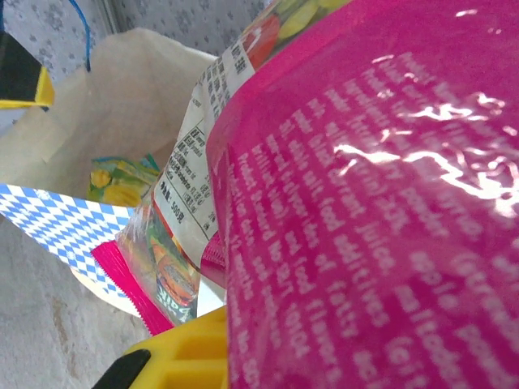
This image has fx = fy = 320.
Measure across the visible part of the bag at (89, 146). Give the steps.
Actual size ≈ 28.6 cm
Edges: (53, 253), (130, 31)
Size in pixels = √((130 − 53)² + (253 − 31)²) = 235 px
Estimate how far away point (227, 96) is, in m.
0.091
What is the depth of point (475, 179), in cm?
4.5
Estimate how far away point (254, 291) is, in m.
0.054
